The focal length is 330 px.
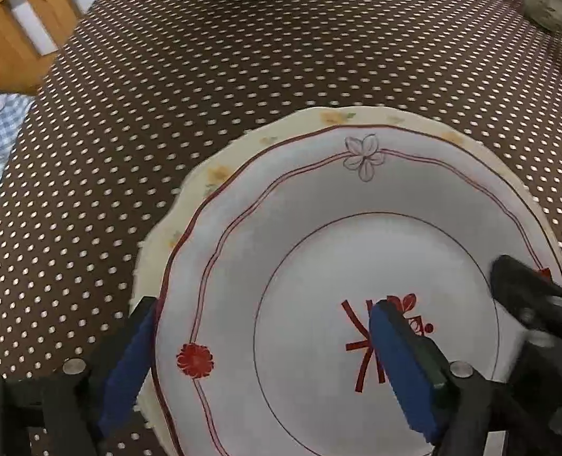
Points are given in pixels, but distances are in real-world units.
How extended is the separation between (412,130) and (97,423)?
0.164 metres

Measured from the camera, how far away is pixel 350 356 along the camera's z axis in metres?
0.127

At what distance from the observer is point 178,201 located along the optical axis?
0.143 metres

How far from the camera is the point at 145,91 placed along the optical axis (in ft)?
0.725

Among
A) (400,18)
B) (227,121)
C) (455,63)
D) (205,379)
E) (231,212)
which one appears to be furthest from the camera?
(400,18)

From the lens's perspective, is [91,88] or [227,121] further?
[91,88]

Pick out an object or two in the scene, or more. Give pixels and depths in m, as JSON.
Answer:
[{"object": "red-rimmed plate", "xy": [342, 269], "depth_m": 0.139}, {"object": "yellow-flowered plate", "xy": [209, 182], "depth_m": 0.143}]

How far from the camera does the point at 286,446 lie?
10.6 cm

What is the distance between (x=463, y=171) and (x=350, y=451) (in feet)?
0.430

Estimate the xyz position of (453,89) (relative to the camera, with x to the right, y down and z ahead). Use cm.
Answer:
(13.7, -10.7, 21.4)

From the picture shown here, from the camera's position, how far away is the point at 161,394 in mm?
99

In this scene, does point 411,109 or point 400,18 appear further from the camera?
point 400,18

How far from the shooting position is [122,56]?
0.240 m

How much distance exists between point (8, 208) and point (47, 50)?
23.96 inches

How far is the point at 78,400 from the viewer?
0.197ft

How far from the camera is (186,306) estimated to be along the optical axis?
0.115 meters

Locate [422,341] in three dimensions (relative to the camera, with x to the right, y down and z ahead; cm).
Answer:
(4.2, 3.4, 8.6)

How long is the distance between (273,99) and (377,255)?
131mm
